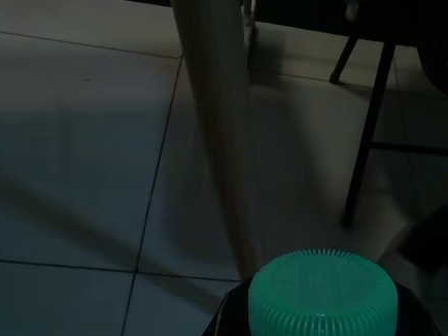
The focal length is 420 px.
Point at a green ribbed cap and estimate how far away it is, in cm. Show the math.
Position in the image: (323, 305)
Edges: (249, 321), (395, 321)
Apparent size = 395 − 249 = 146 px
Physical size ≈ 2.4 cm
Distance = focal length × physical size / apparent size = 420 × 2.4 / 146 = 6.9 cm
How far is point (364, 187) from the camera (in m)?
0.823
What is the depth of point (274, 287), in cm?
7.3
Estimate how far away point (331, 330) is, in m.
0.063
